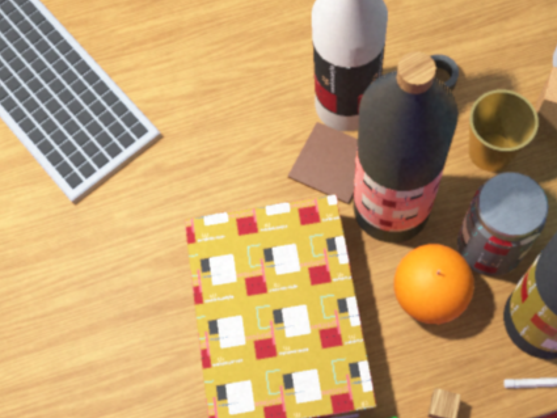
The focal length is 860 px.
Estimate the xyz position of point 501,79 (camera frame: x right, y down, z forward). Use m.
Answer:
(0.268, -0.156, 1.027)

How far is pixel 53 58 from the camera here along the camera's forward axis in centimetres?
105.3

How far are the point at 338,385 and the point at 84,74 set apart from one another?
49.0 cm

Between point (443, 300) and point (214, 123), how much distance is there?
1.157 feet

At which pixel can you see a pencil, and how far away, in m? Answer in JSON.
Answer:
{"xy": [549, 381], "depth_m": 0.888}

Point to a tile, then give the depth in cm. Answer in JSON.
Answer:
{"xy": [326, 163], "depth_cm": 99.4}

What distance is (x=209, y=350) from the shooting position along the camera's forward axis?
0.869 meters

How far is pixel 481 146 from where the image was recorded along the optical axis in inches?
36.21

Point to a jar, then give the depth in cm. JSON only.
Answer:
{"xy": [502, 223], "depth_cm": 82.6}

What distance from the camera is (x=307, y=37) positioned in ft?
3.487

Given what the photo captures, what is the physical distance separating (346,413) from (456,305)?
6.13 inches

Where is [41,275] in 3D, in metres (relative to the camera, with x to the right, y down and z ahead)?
(-0.267, 0.075, 0.972)

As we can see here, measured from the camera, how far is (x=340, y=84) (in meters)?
0.910

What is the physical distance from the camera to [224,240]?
91.0cm

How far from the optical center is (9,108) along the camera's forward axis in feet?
3.385

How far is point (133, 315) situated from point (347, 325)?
9.62 inches

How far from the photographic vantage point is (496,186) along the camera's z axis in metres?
0.840
